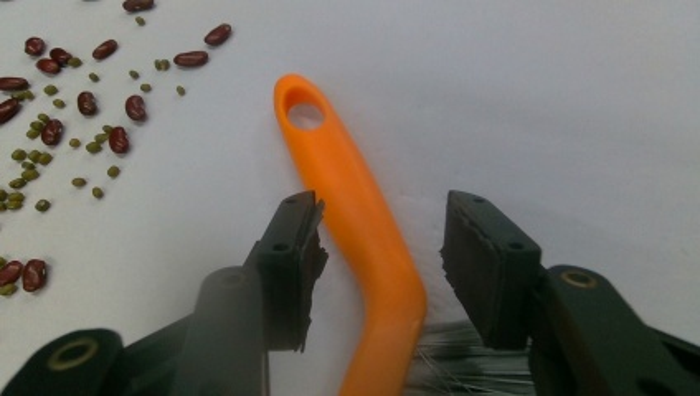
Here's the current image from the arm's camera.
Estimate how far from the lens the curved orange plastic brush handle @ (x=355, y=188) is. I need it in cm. 11.4 cm.
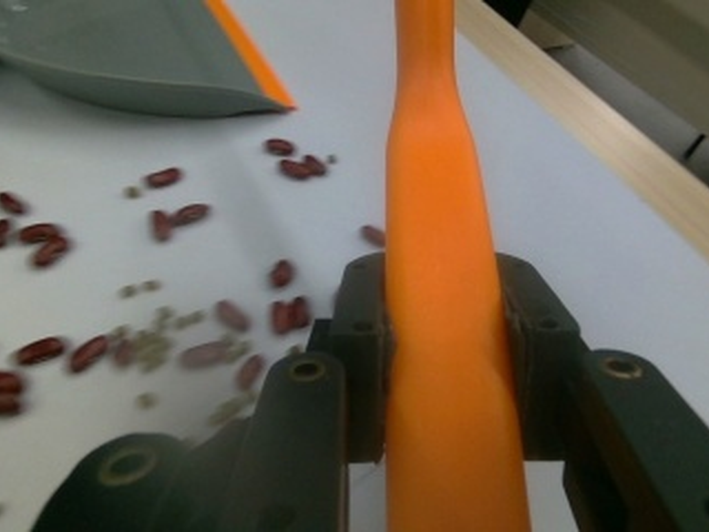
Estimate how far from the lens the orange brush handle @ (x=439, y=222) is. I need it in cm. 8.8 cm.
